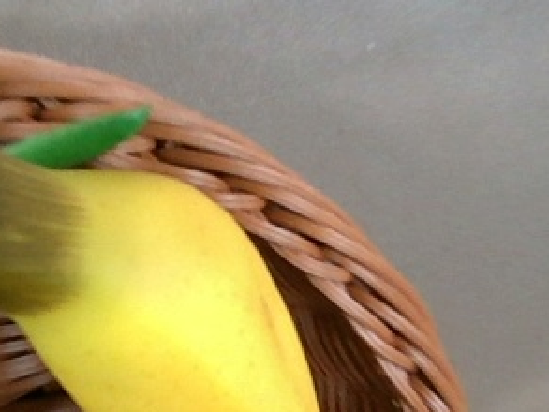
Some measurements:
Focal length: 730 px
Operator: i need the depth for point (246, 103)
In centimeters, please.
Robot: 20.6 centimeters
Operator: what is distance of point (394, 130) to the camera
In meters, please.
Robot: 0.216 meters
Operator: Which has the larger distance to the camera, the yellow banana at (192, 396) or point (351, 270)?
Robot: point (351, 270)
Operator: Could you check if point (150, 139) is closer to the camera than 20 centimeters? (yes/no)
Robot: yes
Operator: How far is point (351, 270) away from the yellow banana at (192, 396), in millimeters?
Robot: 57 millimeters
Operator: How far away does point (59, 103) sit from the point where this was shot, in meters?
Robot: 0.132 meters
